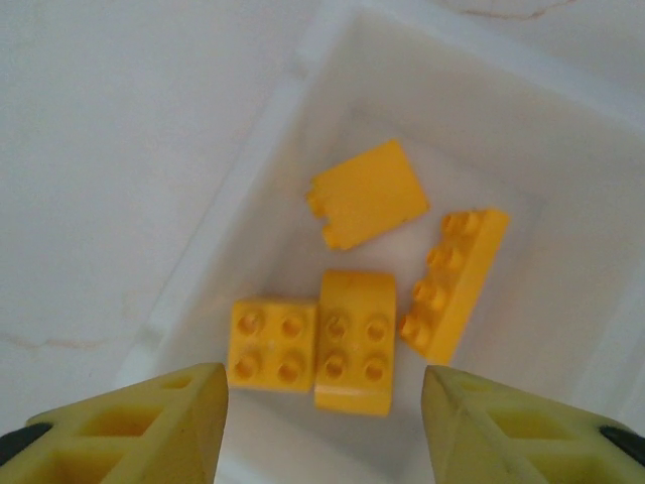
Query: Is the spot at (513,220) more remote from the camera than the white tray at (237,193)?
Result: yes
